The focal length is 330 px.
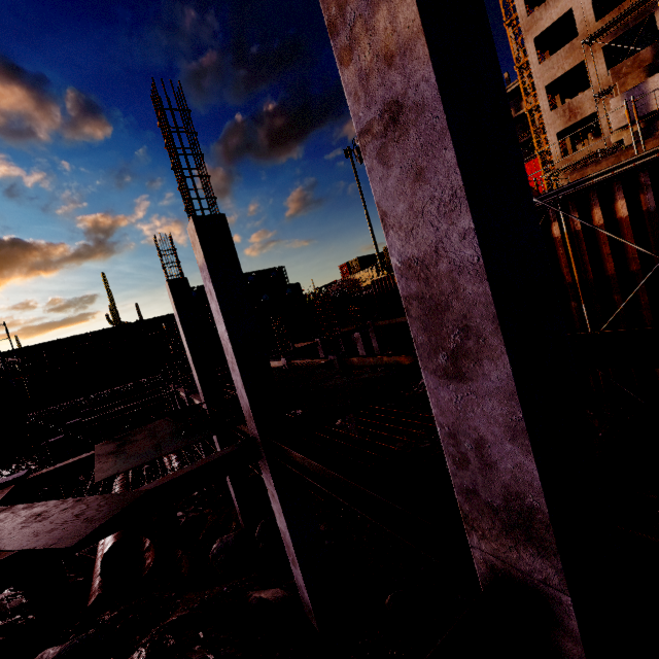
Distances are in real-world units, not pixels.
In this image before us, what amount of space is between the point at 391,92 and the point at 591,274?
33.0 feet

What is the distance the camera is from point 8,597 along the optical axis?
8.80m

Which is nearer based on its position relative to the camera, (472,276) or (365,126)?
(472,276)

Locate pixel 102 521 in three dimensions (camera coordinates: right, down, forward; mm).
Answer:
(-3066, 2593, 4449)

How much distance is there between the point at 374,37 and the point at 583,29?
121ft

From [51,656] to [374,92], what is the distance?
10473mm

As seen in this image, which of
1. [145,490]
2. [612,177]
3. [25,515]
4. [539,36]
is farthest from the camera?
[539,36]

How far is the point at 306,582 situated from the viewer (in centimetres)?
616

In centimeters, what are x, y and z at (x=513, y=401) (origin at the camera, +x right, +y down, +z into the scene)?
(93, 36, 166)

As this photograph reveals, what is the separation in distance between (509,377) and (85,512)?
613 cm

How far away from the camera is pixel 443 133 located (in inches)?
62.6

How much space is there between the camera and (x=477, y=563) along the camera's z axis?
2195 millimetres

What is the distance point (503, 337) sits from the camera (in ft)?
5.31

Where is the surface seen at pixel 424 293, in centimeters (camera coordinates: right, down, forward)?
(56, -21, 195)

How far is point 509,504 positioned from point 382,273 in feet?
90.3

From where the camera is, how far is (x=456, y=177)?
5.23 ft

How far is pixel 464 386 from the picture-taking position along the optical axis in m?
1.89

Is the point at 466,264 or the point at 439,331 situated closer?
the point at 466,264

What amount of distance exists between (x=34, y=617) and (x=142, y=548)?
8.31 ft

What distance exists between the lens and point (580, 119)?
26797 millimetres

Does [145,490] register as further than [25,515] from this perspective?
No

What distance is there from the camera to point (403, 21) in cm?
160

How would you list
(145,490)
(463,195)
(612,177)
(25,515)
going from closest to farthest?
(463,195) < (145,490) < (25,515) < (612,177)
